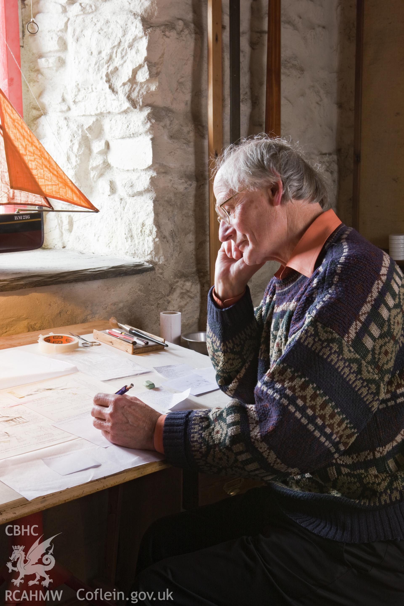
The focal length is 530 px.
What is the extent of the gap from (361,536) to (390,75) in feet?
7.89

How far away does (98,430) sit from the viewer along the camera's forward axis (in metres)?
1.14

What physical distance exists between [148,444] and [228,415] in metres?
0.18

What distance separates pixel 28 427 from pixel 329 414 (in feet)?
2.07

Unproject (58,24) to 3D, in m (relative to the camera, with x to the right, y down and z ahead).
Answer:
(-0.63, -1.23, 2.35)

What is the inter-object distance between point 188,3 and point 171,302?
1237mm

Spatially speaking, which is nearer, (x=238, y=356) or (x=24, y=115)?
(x=238, y=356)

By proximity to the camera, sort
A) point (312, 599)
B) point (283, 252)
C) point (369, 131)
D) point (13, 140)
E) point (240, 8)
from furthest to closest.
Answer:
point (369, 131) → point (240, 8) → point (13, 140) → point (283, 252) → point (312, 599)

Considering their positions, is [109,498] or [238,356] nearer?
[238,356]

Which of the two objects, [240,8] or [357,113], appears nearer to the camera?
[240,8]

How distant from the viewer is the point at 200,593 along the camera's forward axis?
3.33 ft

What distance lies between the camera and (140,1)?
6.85 feet

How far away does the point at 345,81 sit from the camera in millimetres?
2855

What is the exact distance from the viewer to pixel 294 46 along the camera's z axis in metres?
2.59

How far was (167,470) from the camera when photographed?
5.14 ft

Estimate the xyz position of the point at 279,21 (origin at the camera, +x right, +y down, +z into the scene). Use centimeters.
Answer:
(34, -125, 236)

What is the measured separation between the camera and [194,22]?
2217mm

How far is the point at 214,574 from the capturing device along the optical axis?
1033 millimetres

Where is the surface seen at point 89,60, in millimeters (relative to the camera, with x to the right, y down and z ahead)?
(-483, -1042, 2281)

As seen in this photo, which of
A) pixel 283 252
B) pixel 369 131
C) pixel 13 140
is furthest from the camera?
pixel 369 131

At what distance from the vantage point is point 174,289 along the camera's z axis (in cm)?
235

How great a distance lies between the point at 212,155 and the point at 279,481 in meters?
1.52

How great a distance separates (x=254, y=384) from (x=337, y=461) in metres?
0.35
